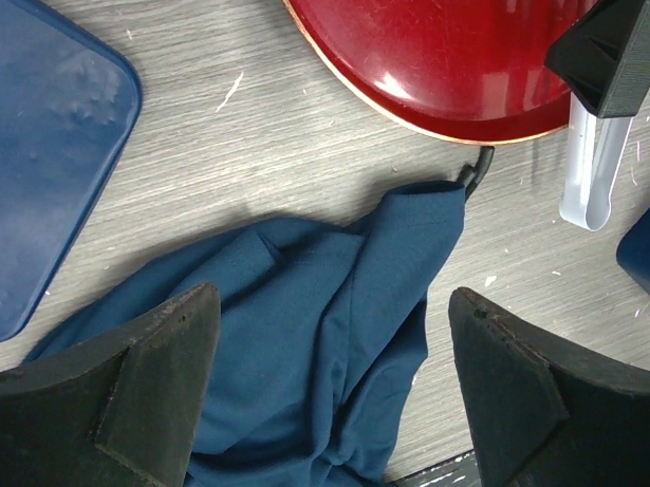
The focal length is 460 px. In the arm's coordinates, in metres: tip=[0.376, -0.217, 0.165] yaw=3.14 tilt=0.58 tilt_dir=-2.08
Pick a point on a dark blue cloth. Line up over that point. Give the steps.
Dark blue cloth: pixel (322, 283)
Where the gripper would land: (263, 182)
Offset right in the picture ≈ 0.028 m
Offset up in the picture ≈ -0.059 m
Picture right, in the arm's axes = (cos(yaw), sin(yaw)) = (cos(3.14), sin(3.14)) = (-1.000, 0.002)
Picture up, in the arm's axes = (-sin(yaw), cos(yaw)) = (-0.002, -1.000)
Move = offset right * picture right + offset up * picture up = 0.028 * (-1.000, 0.002) + (-0.059) * (-0.002, -1.000) = (-0.028, 0.059) m
Target = tip + move = (0.376, -0.217) + (-0.028, 0.059) = (0.348, -0.158) m
Distance to move = sqrt((-0.028)^2 + 0.059^2) = 0.065 m
Lined up before the move (within 0.02 m)? 0.065 >= 0.02, so no
